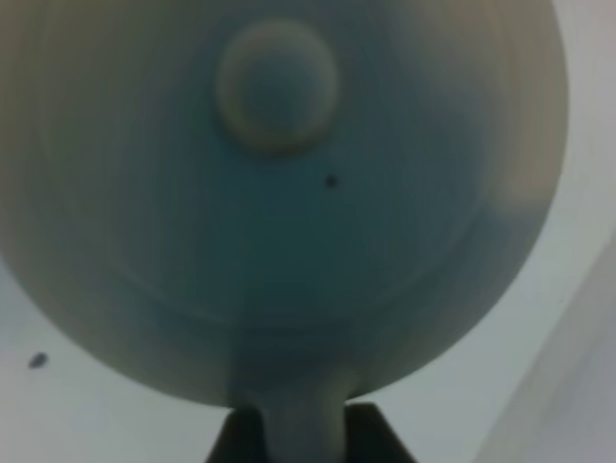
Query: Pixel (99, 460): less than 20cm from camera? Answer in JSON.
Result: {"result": false}
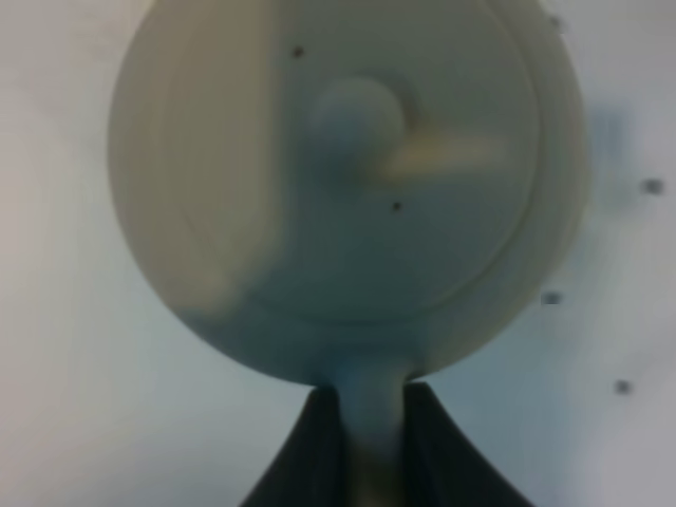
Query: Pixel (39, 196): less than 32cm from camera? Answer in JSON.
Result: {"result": true}
